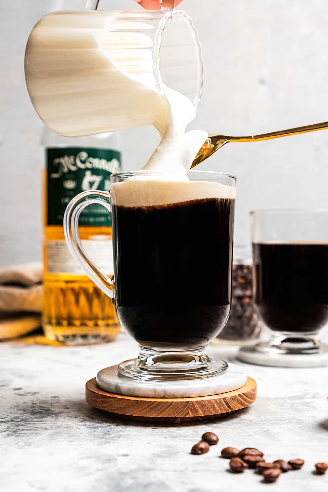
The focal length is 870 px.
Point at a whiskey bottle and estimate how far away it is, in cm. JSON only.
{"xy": [61, 270], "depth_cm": 89.5}
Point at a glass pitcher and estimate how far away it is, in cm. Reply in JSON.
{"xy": [110, 68], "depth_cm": 61.7}
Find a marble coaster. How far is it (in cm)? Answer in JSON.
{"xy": [171, 387], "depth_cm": 55.8}
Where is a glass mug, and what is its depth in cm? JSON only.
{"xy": [166, 274], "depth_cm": 57.8}
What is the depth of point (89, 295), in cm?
90.7
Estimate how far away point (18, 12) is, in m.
1.098
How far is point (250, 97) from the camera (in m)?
1.126
